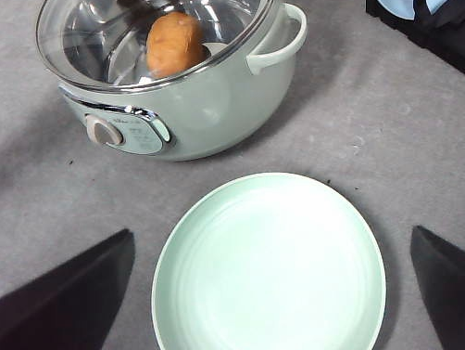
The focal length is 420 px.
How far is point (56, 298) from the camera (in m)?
0.085
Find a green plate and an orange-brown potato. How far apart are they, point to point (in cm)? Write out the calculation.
Green plate: at (270, 276), depth ≈ 37.4 cm
Orange-brown potato: at (175, 49), depth ≈ 42.1 cm
Difference in the image plane ≈ 23.2 cm
Depth difference = 42.1 - 37.4 = 4.7 cm
Straight-line distance = √(difference in the image plane² + depth difference²) = √(23.2² + 4.7²) = 23.7 cm
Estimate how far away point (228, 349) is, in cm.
34.8
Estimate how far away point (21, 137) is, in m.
0.521
